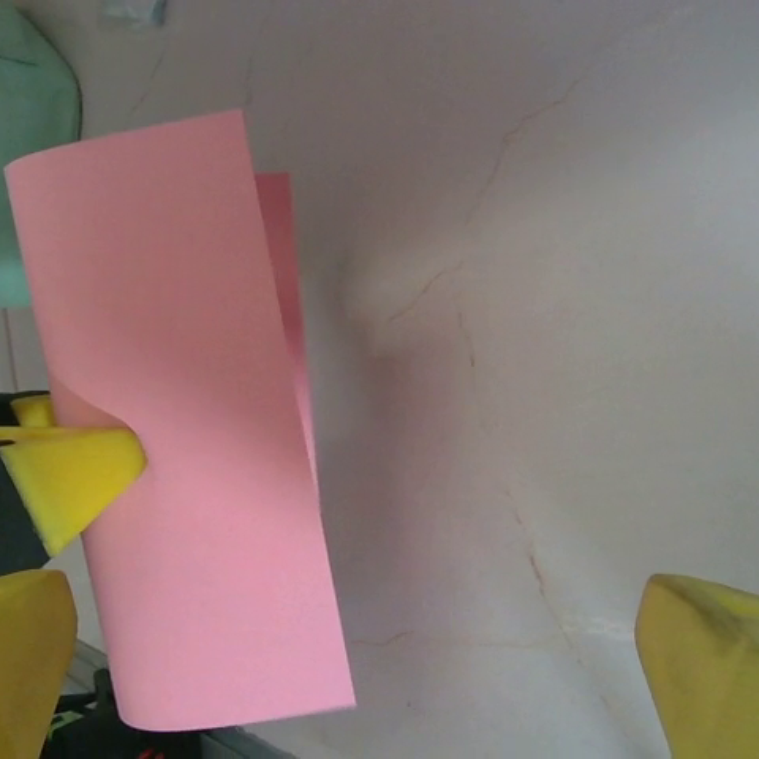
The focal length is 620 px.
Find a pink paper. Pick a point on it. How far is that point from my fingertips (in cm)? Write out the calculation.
Where the fingertips would meet: pixel (356, 601), depth ≈ 9.4 cm
Pink paper: pixel (169, 315), depth ≈ 18.6 cm
Forward = object depth - fingertip depth = 18.6 - 9.4 = 9.2 cm
Right of the fingertips ≈ -5.4 cm
Down from the fingertips ≈ -5.3 cm
Straight-line distance = sqrt(forward^2 + right^2 + down^2) = sqrt(9.2^2 + (-5.4)^2 + (-5.3)^2) = 11.9 cm
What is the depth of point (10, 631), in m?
0.079
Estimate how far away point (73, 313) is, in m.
0.188
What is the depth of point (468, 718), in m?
0.241
